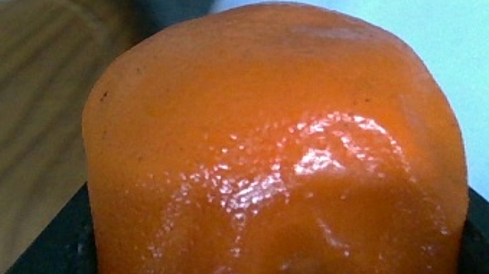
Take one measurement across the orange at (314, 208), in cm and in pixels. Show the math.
Actual size ≈ 5.2 cm
Endpoints: (95, 230), (465, 194)
Size in the image = sqrt((465 - 95)^2 + (230 - 194)^2) = 372 px
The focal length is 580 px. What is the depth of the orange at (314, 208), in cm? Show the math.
Distance = focal length * actual size / size in the image = 580 * 5.2 / 372 = 8.1 cm
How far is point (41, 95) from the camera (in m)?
0.173
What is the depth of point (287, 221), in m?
0.074
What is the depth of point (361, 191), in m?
0.075
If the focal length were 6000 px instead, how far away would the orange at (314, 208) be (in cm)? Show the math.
Distance = focal length * actual size / size in the image = 6000 * 5.2 / 372 = 83.9 cm
